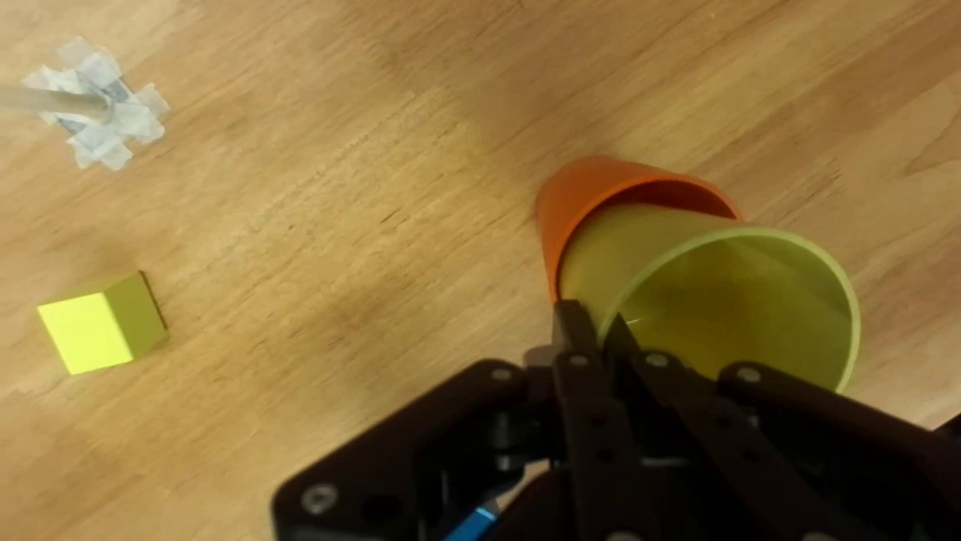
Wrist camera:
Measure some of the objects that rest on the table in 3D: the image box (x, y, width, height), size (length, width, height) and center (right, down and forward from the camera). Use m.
yellow cube: [38, 272, 129, 102], [0.036, 0.035, 0.029], [-0.172, 0.021, 0.256] m

